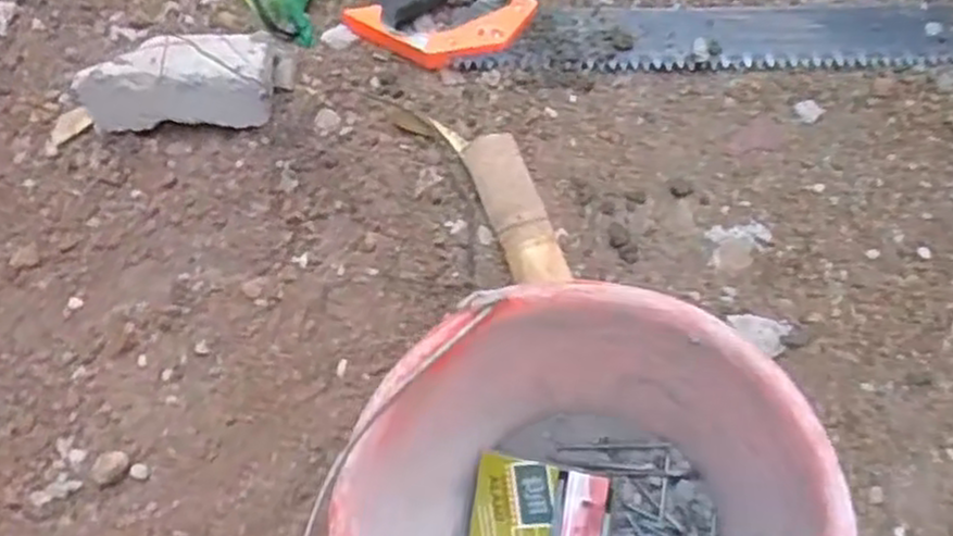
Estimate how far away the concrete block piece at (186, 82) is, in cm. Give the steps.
Edges: (70, 85), (273, 79)
Physical size ≈ 17.2 cm
Size in pixels = √((273 − 70)² + (85 − 79)²) = 203 px
Focal length ≈ 820 px
Depth = focal length × physical size ÷ size in pixels = 820 × 17.2 ÷ 203 = 69.5 cm
